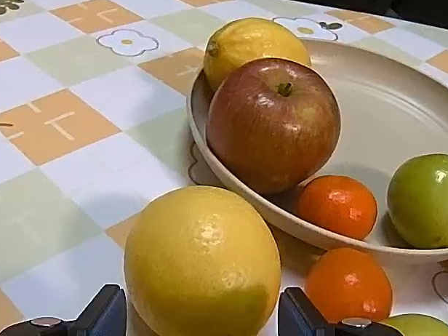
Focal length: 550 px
<question>The apple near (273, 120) or the small orange near (333, 201): which is wider in real life?</question>
<answer>The apple.</answer>
<question>The large lemon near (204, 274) won't move. To reach it, does the small orange near (333, 201) go up or down in the image?</question>
<answer>Down.</answer>
<question>The large lemon is fixed in place; which horizontal direction should the apple be shifted to reach it?</question>
<answer>Left.</answer>
<question>To end up at the large lemon, should the small orange near (333, 201) be nudged left or right?</question>
<answer>Left.</answer>
